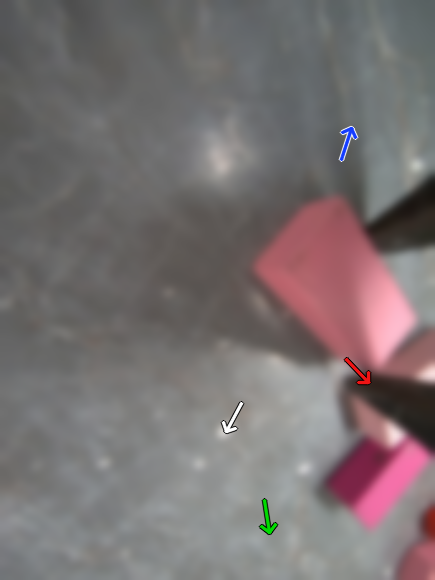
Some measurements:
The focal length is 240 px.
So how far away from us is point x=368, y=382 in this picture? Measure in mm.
79 mm
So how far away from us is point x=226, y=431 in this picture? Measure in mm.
85 mm
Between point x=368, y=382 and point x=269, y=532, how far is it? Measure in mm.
88 mm
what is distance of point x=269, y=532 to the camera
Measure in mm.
102 mm
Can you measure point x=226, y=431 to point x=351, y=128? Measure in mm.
115 mm
